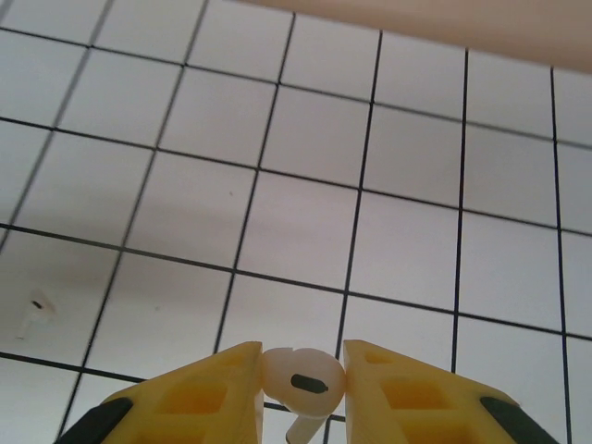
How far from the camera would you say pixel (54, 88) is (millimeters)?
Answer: It's roughly 359 mm from the lens.
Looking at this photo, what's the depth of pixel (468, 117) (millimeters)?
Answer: It's about 386 mm away.
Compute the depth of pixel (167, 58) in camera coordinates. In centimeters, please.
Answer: 37.9 cm, roughly.
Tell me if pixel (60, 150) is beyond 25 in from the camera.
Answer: Nope.
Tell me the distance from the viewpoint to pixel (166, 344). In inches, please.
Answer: Estimated at 11.7 in.
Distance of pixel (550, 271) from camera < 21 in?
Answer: Yep.
